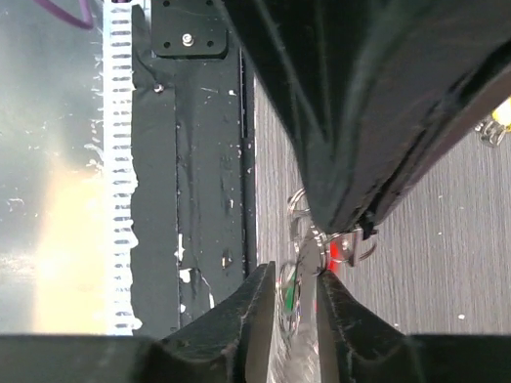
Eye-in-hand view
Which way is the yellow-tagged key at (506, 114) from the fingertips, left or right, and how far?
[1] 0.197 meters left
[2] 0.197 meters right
2
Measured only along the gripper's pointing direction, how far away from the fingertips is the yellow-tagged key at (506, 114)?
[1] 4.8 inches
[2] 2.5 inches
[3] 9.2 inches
3
